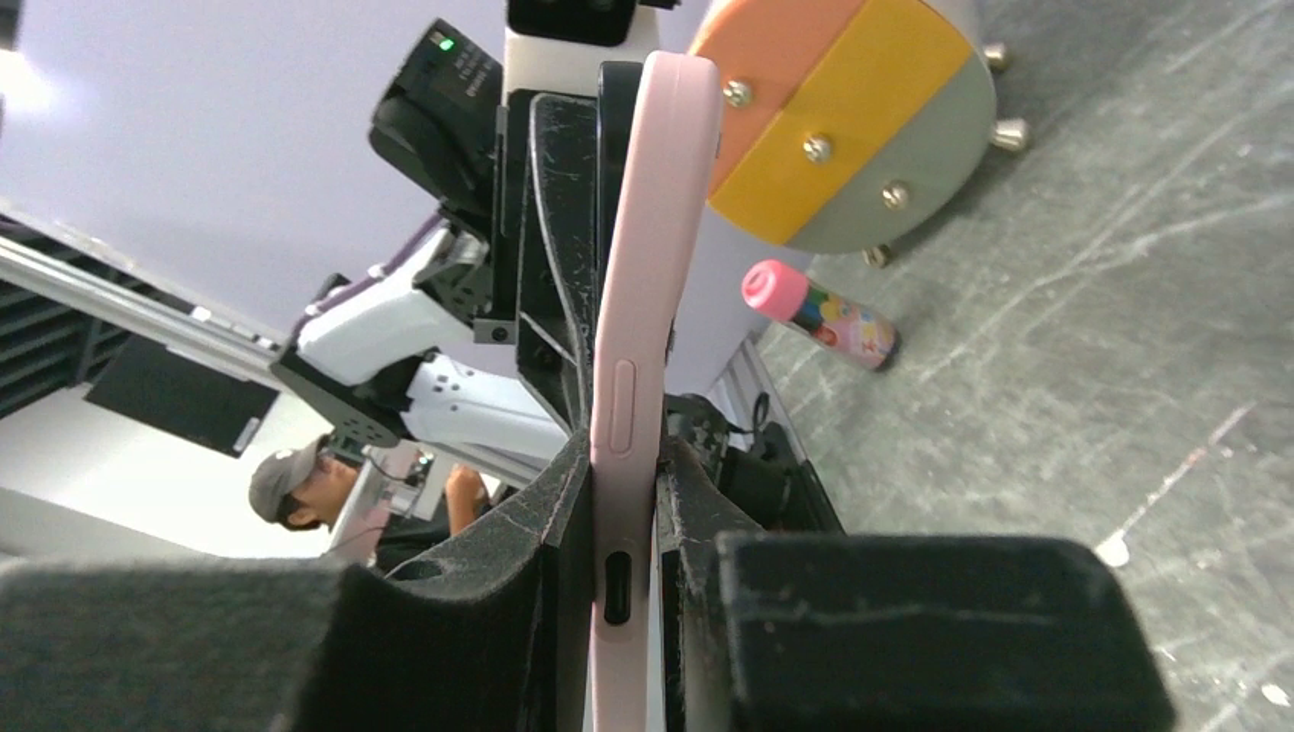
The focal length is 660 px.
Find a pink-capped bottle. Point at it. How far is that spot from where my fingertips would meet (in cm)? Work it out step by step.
Where the fingertips would meet: at (633, 446), depth ≈ 14.9 cm
Pink-capped bottle: at (850, 328), depth ≈ 52.4 cm
Ahead = object depth - fingertip depth = 52.4 - 14.9 = 37.5 cm
Right of the fingertips ≈ 15.7 cm
Down from the fingertips ≈ -4.6 cm
Distance = √(ahead² + right² + down²) = √(37.5² + 15.7² + (-4.6)²) = 40.9 cm
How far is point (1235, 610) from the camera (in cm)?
25.5
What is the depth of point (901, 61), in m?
0.451
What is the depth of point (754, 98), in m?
0.498
